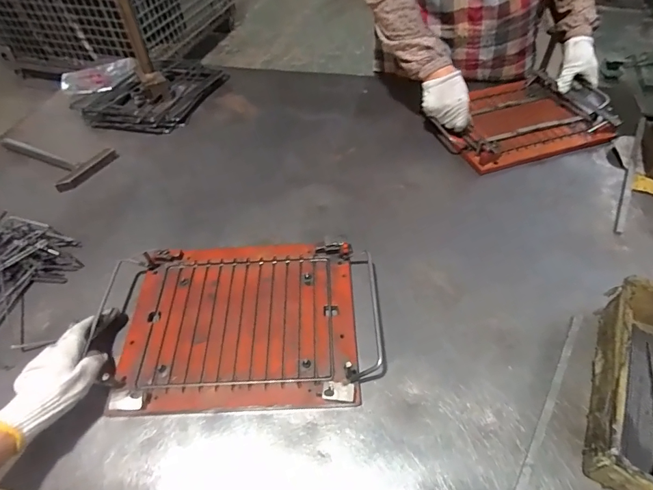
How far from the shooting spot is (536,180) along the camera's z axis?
0.705 metres

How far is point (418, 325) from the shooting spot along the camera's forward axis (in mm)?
531

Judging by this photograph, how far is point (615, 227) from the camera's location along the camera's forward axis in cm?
62.9

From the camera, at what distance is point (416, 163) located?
0.758 metres

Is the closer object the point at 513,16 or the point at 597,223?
the point at 597,223

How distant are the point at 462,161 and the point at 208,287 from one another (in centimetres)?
50.9

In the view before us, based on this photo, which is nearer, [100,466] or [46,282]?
[100,466]

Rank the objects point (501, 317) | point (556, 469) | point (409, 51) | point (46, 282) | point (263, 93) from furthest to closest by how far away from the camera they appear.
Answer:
point (263, 93) > point (409, 51) > point (46, 282) > point (501, 317) > point (556, 469)

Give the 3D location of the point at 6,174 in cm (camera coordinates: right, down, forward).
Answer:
(-63.8, -14.1, 79.3)

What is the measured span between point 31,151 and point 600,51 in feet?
8.968

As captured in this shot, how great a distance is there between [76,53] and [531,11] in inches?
96.28

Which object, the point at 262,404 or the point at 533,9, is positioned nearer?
the point at 262,404

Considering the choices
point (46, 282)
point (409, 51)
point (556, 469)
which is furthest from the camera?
point (409, 51)

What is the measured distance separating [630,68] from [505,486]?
2.543 m

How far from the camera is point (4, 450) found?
0.387m

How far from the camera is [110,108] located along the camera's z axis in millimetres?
878

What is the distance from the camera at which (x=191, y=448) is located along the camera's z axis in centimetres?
45.6

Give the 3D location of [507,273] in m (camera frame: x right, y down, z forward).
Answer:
(0.263, 0.041, 0.579)

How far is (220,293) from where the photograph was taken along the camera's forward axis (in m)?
0.570

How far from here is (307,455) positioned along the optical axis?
44.8 centimetres

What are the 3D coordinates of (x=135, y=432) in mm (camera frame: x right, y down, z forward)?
(-224, 221, 467)

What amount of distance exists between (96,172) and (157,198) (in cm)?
13.7

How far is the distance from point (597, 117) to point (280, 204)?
632mm
